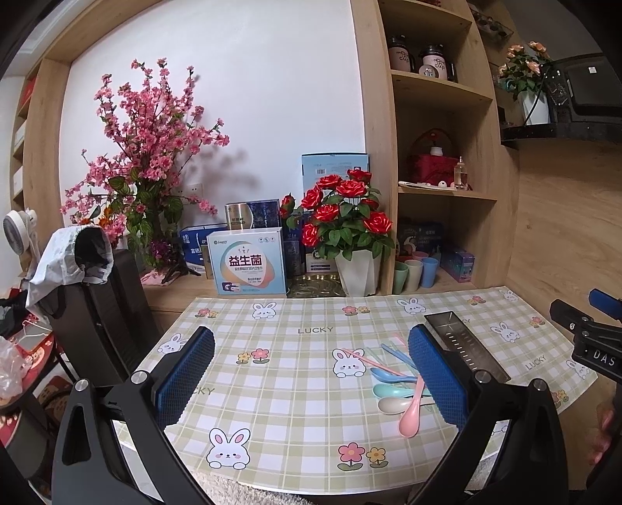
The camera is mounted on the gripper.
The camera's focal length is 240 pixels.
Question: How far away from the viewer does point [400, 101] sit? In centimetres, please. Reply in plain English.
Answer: 77.1 cm, roughly.

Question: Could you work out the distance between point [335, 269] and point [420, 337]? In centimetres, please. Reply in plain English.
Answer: My estimate is 93.7 cm.

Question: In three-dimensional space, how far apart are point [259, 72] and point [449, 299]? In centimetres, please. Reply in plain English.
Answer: I get 122.2 cm.

